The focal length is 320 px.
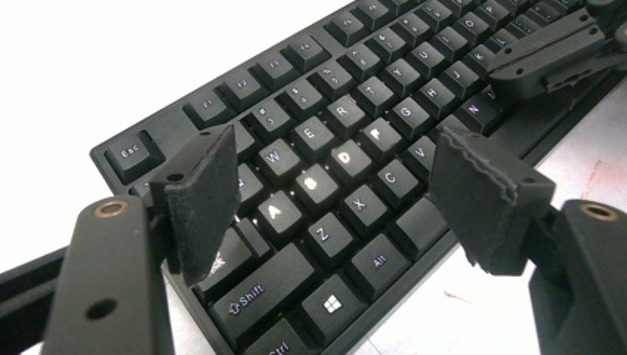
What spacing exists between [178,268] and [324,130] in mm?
86

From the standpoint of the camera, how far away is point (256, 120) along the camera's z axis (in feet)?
0.467

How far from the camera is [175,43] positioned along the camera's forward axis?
7.35 inches

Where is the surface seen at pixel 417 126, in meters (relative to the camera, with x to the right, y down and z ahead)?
(0.048, -0.023, 0.145)

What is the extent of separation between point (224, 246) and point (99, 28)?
16.3 centimetres

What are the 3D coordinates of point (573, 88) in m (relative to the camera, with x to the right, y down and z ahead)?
(0.134, -0.046, 0.163)

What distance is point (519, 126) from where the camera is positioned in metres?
0.151

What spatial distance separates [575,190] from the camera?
157 millimetres

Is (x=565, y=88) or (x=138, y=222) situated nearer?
(x=138, y=222)

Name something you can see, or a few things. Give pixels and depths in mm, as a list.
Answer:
- keyboard [370, 82]: 154 mm

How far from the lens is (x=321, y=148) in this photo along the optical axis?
0.139 meters

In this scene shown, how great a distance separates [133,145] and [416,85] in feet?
0.439

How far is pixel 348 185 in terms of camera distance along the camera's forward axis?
0.441 ft

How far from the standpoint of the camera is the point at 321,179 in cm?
13.2

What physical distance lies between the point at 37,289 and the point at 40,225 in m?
0.102

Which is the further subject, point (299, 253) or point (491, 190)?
point (299, 253)

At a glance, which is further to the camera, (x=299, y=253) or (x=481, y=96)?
(x=481, y=96)

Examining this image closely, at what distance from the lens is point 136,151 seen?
13.3cm
